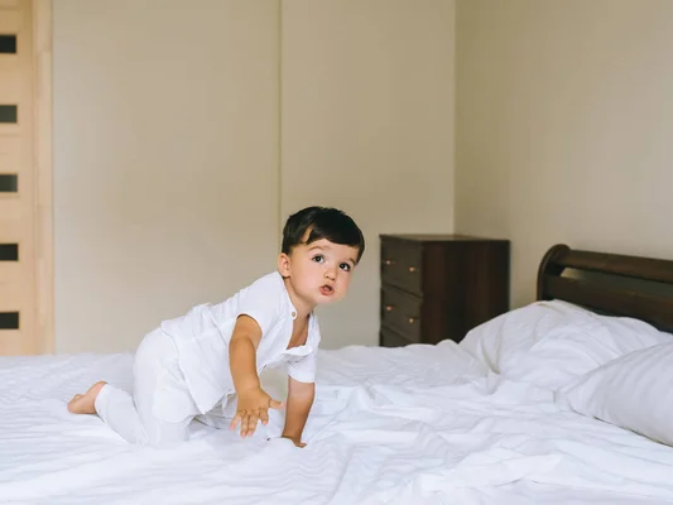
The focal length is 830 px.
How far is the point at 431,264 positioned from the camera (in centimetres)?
347

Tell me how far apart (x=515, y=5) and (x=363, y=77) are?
100 cm

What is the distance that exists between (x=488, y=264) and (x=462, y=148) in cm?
93

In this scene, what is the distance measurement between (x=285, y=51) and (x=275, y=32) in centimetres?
16

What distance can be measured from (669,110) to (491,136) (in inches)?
58.6

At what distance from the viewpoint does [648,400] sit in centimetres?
172

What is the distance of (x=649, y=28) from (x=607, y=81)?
0.90 ft

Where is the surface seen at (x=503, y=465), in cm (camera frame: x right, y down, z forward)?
(29, 37, 145)

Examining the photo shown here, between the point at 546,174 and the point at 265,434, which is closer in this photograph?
the point at 265,434

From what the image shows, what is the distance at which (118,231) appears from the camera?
420 cm

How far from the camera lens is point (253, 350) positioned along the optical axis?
1.63 metres

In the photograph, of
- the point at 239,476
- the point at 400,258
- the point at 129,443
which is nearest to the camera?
the point at 239,476

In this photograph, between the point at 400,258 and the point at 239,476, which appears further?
the point at 400,258

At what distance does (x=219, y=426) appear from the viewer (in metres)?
1.89

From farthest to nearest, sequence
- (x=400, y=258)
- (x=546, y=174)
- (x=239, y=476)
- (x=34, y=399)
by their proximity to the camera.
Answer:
(x=400, y=258), (x=546, y=174), (x=34, y=399), (x=239, y=476)

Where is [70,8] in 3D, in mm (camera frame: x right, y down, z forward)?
(-1314, -1205, 4120)

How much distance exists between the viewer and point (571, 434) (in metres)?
1.73

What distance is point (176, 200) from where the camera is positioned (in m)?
4.25

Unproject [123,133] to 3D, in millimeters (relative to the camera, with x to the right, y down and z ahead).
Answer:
(-1072, -600, 4197)

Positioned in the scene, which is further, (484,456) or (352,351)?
(352,351)

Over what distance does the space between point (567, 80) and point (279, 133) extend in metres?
1.70

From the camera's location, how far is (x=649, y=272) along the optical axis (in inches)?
90.1

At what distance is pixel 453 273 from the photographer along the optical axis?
11.5 feet
